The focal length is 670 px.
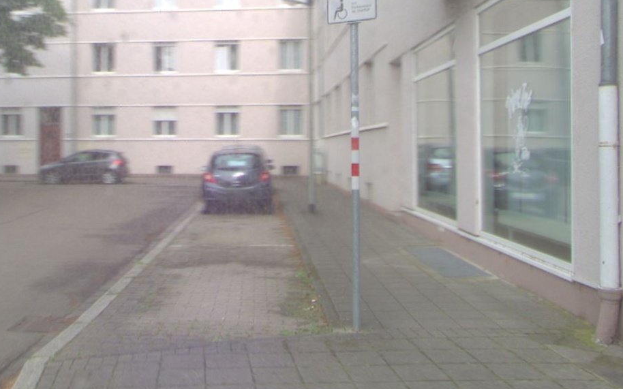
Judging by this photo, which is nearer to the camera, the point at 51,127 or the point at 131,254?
the point at 131,254

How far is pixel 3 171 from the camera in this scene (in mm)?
31024

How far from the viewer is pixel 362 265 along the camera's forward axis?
28.1ft

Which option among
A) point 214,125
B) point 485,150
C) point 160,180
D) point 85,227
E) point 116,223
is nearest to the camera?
point 485,150

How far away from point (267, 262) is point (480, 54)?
363 cm

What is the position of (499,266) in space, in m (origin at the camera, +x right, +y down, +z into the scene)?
(1.98, 0.74, 7.94)

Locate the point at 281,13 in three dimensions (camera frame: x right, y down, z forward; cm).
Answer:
(-144, -826, 3167)

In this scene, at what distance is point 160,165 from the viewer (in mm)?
31790

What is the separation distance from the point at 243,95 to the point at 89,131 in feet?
25.4

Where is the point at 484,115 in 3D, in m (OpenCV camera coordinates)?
(2.01, -0.92, 8.46)

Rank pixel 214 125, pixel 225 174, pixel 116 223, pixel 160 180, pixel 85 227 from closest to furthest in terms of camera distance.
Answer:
pixel 85 227, pixel 116 223, pixel 225 174, pixel 160 180, pixel 214 125

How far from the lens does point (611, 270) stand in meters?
5.32

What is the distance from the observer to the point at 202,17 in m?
31.3

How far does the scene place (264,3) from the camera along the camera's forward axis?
31.6 meters

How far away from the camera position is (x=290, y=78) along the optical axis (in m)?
31.9

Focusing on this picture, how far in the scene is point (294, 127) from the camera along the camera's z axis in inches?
1272

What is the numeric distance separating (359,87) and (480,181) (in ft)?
31.6

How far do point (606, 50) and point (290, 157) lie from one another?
2682cm

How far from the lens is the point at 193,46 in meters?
31.4

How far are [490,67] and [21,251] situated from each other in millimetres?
6865

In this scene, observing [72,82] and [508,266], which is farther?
[72,82]

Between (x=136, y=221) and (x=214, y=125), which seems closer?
(x=136, y=221)

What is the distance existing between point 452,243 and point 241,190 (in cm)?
649
